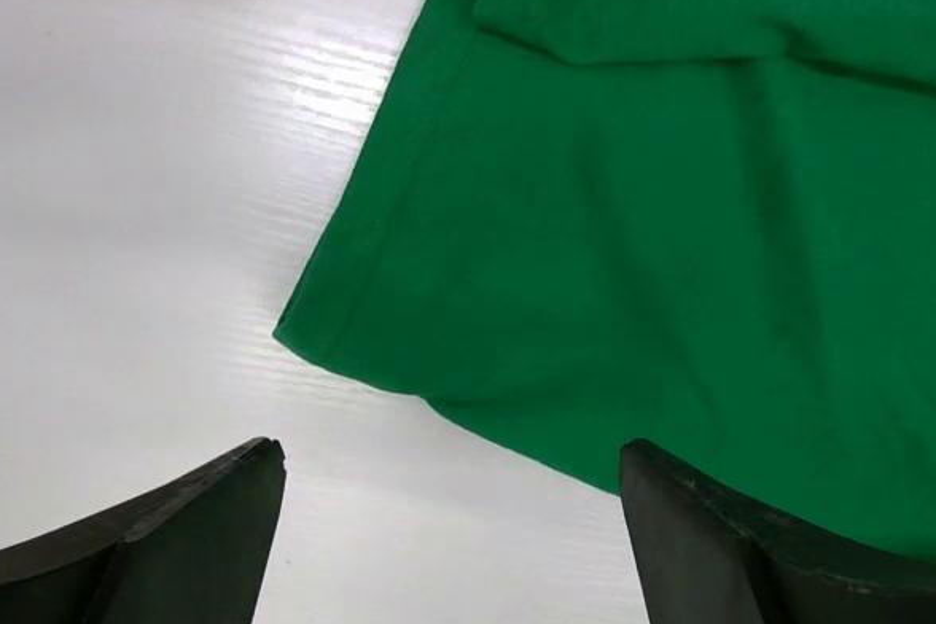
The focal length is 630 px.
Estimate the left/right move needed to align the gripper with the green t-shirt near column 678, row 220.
3.1 inches right
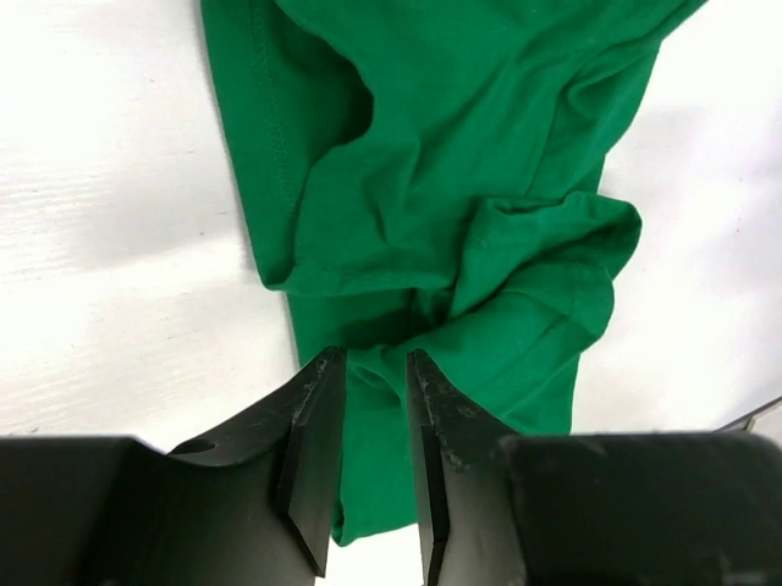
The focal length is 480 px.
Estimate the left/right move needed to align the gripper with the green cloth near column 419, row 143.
0.6 inches right
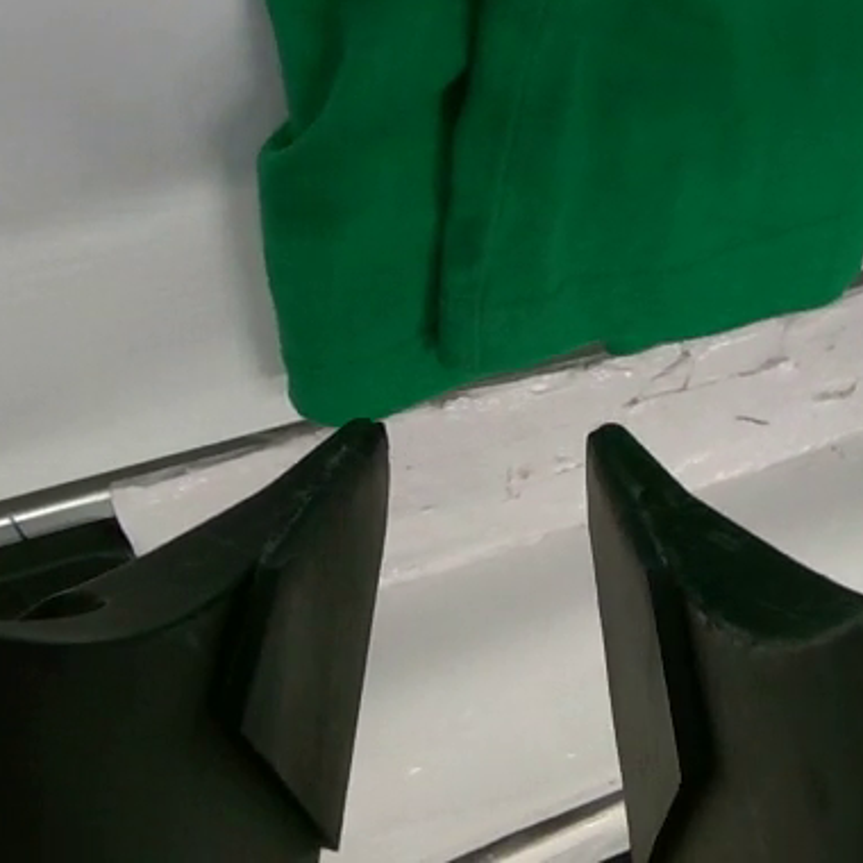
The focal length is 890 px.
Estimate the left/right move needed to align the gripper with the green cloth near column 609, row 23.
0.9 inches right
